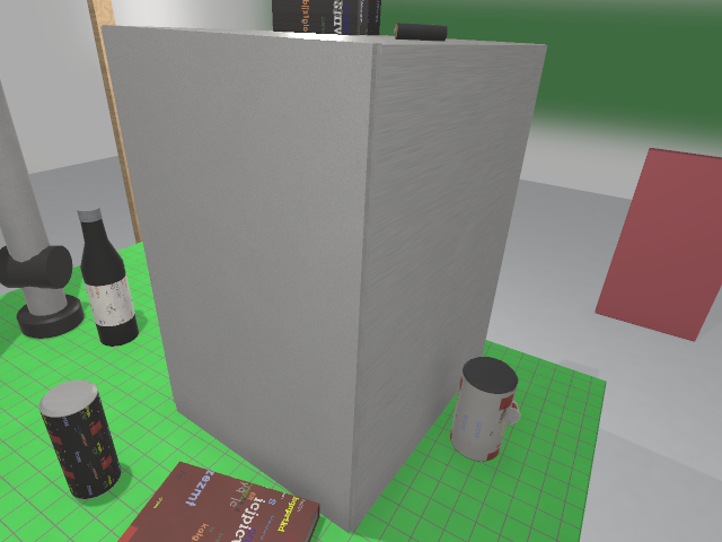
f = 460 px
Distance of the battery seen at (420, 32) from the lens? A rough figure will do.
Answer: roughly 17 in
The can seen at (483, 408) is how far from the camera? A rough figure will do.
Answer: roughly 21 in
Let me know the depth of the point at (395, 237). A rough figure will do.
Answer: roughly 15 in
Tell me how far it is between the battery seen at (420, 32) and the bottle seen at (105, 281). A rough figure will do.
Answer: roughly 23 in
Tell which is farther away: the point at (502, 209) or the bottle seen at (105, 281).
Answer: the bottle seen at (105, 281)
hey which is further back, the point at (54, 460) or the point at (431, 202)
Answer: the point at (54, 460)
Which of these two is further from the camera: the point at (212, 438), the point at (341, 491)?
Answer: the point at (212, 438)
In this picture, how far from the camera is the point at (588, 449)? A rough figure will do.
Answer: roughly 24 in
